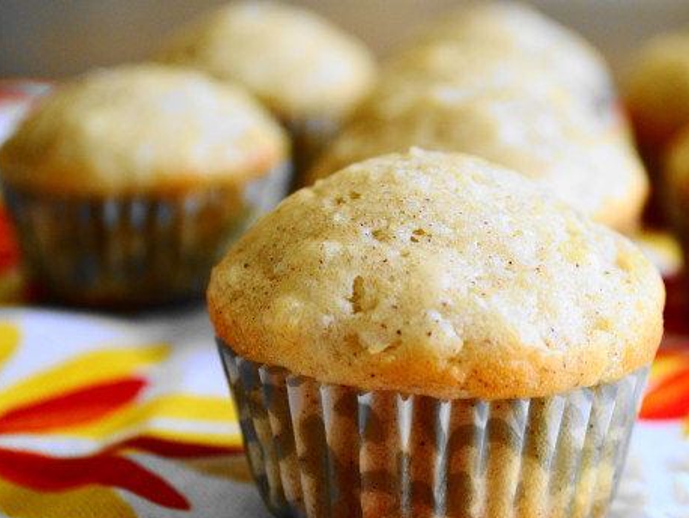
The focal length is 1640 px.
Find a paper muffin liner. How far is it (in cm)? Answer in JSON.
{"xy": [432, 467], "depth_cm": 25.1}
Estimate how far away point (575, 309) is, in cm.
25.1
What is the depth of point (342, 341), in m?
0.244
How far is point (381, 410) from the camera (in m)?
0.247
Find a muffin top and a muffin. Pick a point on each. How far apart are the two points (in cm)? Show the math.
Muffin top: at (435, 285), depth ≈ 24.6 cm
Muffin: at (434, 362), depth ≈ 24.1 cm
Gap across the image ≈ 1.1 cm
Depth gap = 24.6 − 24.1 = 0.5 cm
Total distance = √(gap across the image² + depth gap²) = √(1.1² + 0.5²) = 1.2 cm
